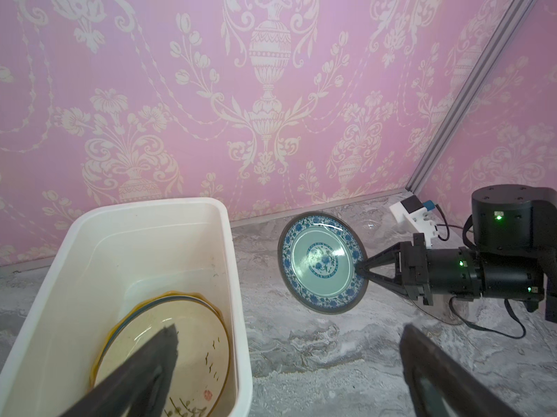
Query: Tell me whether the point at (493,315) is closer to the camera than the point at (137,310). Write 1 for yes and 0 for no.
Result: 0
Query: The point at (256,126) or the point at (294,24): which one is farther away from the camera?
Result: the point at (256,126)
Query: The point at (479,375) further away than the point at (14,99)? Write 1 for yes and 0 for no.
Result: 1
